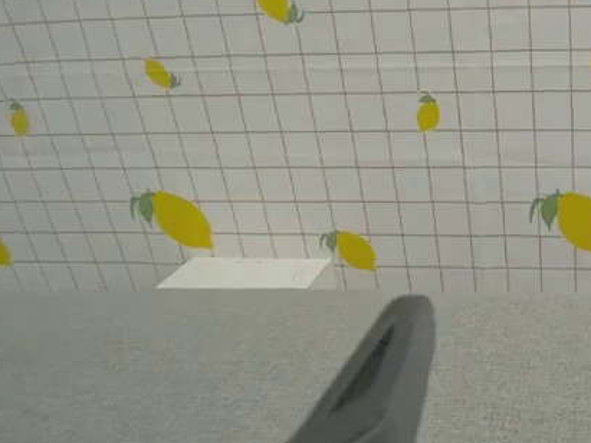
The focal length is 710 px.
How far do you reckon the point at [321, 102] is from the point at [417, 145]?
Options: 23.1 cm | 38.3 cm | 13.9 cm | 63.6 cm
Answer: 13.9 cm
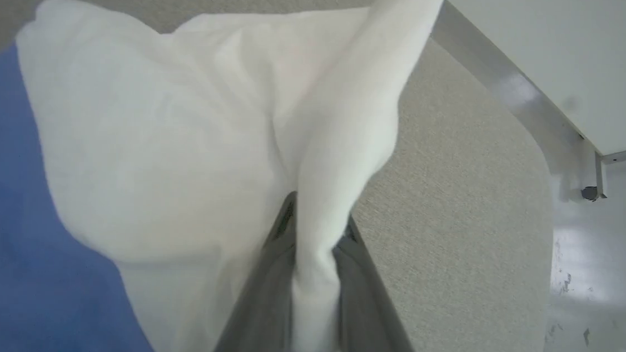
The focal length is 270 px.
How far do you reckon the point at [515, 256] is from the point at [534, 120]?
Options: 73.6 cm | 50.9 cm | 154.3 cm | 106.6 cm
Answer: 106.6 cm
